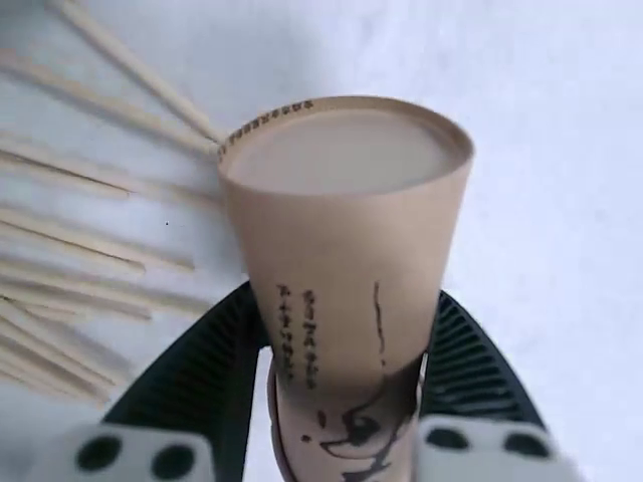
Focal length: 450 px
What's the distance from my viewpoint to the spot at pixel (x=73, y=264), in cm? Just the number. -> 18.5
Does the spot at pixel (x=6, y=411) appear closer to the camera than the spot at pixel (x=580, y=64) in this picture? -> no
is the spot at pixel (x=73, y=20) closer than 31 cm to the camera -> yes
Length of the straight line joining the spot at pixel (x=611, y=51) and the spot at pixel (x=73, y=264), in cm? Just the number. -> 22.8
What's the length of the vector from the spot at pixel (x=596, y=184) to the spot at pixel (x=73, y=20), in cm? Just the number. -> 21.0
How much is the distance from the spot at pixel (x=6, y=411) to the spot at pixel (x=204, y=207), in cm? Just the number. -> 13.6
